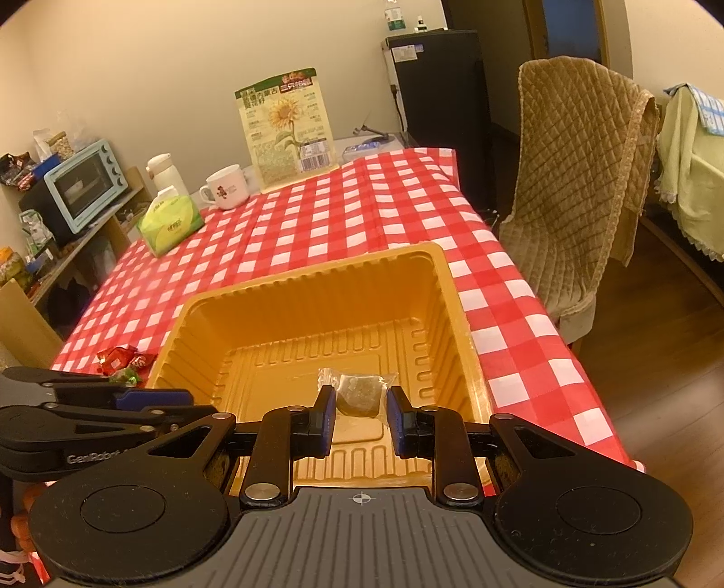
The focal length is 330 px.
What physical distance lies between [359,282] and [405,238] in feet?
0.51

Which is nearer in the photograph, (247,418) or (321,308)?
(247,418)

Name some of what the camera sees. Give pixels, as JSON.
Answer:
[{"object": "clear-wrapped snack", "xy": [357, 392]}]

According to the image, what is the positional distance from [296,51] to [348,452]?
54.75 inches

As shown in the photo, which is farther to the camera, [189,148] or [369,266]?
[189,148]

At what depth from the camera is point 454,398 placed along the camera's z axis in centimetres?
21.4

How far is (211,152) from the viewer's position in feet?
4.21

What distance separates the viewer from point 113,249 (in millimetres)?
1186

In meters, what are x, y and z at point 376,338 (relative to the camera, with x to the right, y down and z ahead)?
(0.015, 0.024, 0.325)

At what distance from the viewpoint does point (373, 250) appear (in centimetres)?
43.3

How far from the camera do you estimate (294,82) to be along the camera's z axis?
2.068ft

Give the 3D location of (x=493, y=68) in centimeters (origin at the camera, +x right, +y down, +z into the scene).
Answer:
(126.3, -232.5, 242.6)

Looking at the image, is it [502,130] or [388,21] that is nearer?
[388,21]

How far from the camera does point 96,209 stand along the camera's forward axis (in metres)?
1.08

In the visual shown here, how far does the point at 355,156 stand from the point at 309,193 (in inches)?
6.69

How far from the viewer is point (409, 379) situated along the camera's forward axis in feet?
0.93

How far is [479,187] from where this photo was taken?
3.642 feet

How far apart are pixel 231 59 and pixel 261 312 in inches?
50.78
